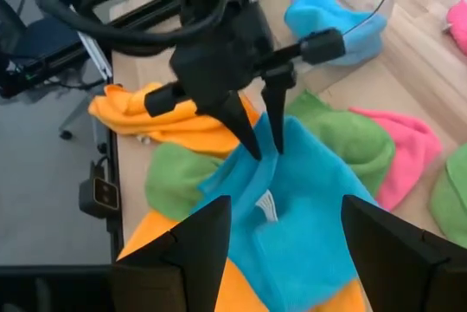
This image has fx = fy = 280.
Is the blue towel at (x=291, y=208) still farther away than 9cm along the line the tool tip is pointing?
yes

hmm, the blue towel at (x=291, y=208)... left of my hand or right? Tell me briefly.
Easy: right.

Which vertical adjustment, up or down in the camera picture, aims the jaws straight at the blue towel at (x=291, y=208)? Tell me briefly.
Go down to aim at the blue towel at (x=291, y=208).

